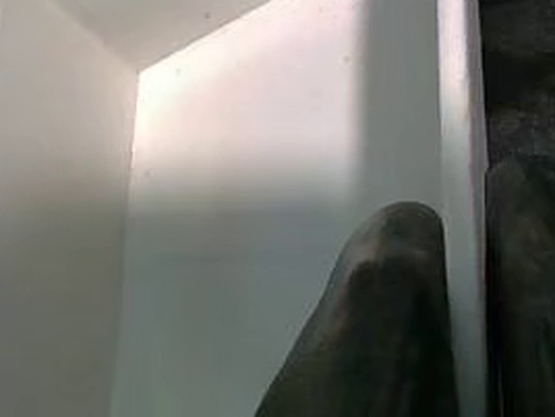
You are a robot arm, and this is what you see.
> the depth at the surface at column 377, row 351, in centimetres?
6.7 cm
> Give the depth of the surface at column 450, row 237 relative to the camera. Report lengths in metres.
0.080 m
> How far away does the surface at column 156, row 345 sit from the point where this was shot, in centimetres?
14.1 cm
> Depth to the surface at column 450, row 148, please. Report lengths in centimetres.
8.2 cm
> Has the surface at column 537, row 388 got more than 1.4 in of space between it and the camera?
yes
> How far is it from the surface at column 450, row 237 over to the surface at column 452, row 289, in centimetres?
0.5 cm
